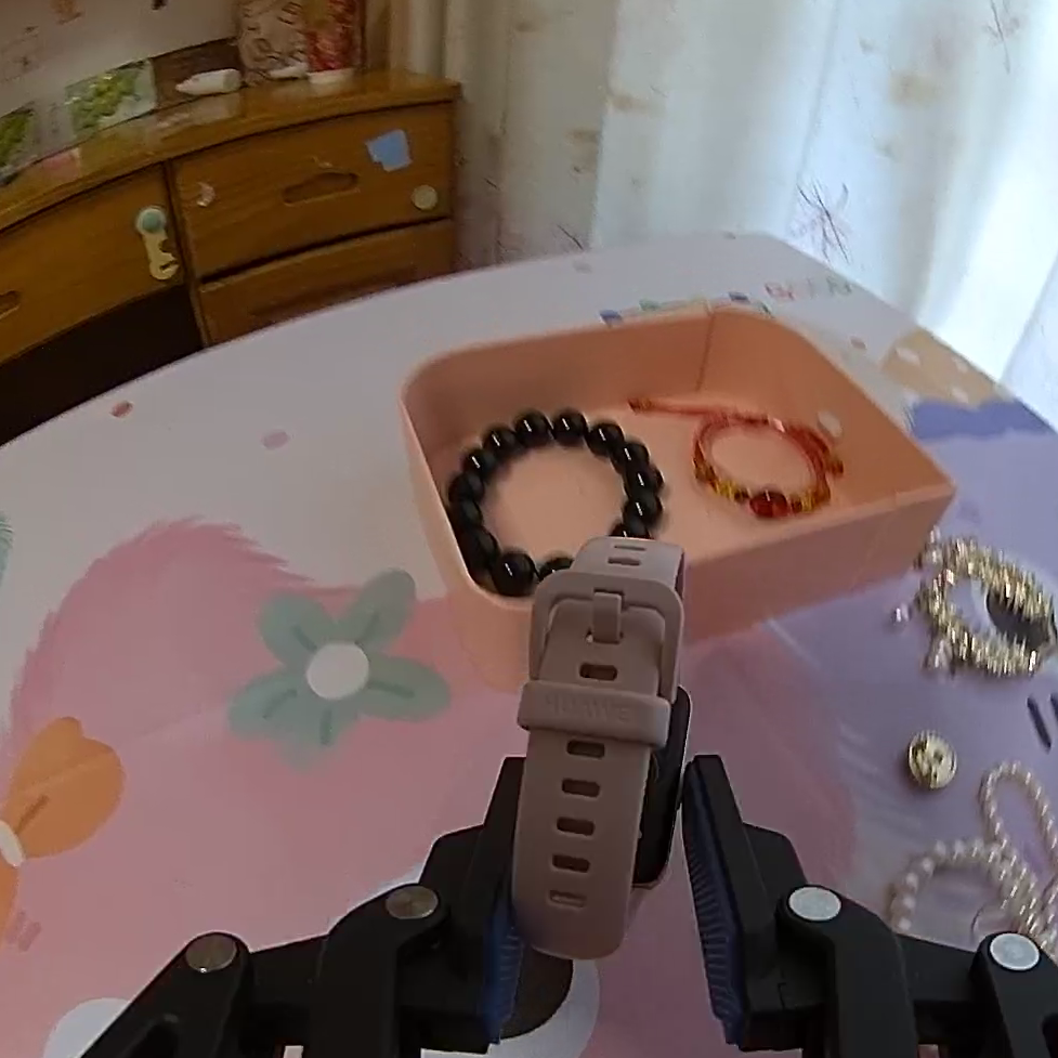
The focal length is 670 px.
Prompt: How far is the wooden dresser from me, looking through this camera, in inches?
Response: approx. 23 inches

Prompt: Give an estimate of the distance between the pink jewelry box at <552, 499> and the wooden dresser at <264, 206>. Measure in inches.
Response: approx. 25 inches

